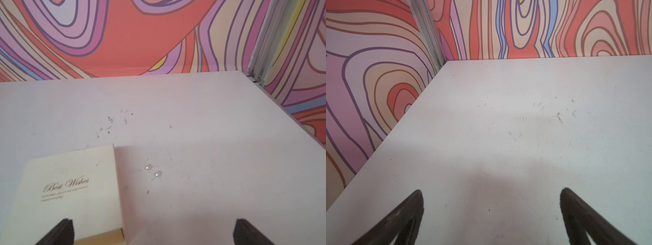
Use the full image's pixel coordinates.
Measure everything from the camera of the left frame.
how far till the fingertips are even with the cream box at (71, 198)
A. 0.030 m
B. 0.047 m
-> B
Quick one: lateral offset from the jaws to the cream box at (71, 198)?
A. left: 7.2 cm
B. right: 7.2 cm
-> A
